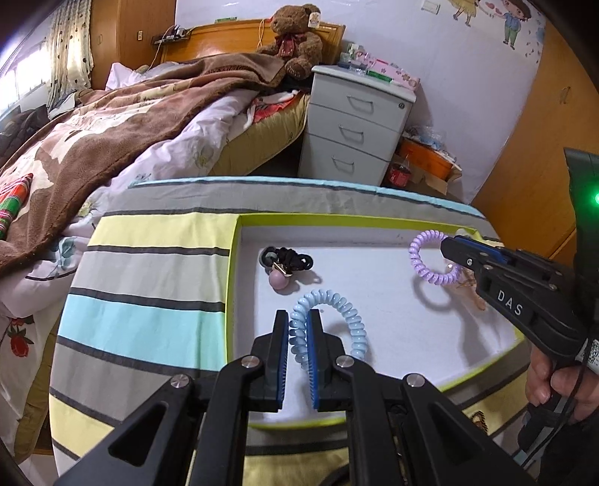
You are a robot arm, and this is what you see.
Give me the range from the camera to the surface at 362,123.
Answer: It's 758mm away.
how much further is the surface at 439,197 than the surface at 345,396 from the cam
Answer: I'd say 938mm.
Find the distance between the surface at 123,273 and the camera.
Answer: Close to 164mm.
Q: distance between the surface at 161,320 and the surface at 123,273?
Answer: Estimated: 65mm.
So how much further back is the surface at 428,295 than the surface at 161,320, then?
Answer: Something like 45mm.
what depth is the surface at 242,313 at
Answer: Around 158mm.
